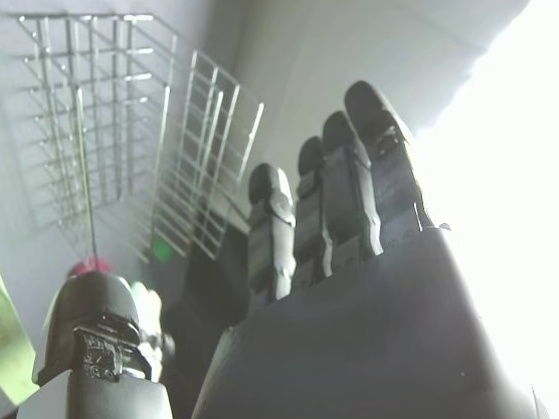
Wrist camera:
What's the depth to the spot at 51,137 (centimeters)? Tell me briefly.
Depth: 31.8 cm.
Depth to the spot at 552,44, please. Give it in centimeters. Tell me briefly.
It's 29.1 cm away.
Measure the spot at 29,140 to the spot at 142,227, straight line. Give it in centimeters. Tell me briefly.
About 23.2 cm.
Answer this for the image: the spot at 142,227 closer to the camera than the spot at 183,61? (yes/no)
no
How far from the camera would you say the spot at 29,140 is (centimeters)? Tell me briefly.
Approximately 30.5 cm.
Which is further off, the spot at 98,160 or the spot at 483,49? Tell me briefly.
The spot at 98,160 is the farther one.
